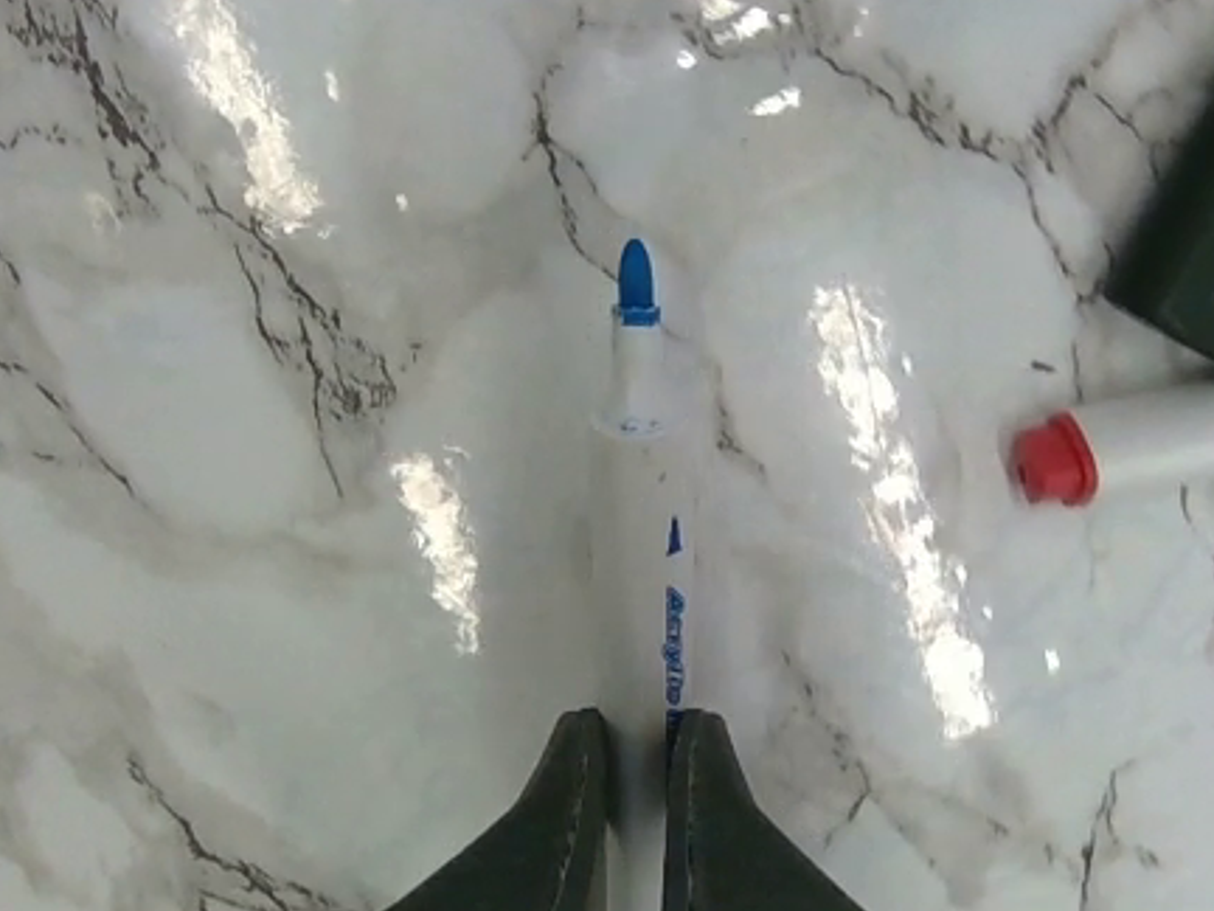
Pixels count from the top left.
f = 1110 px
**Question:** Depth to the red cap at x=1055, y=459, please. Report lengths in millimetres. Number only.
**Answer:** 141

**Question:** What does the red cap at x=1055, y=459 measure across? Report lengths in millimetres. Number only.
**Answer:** 10

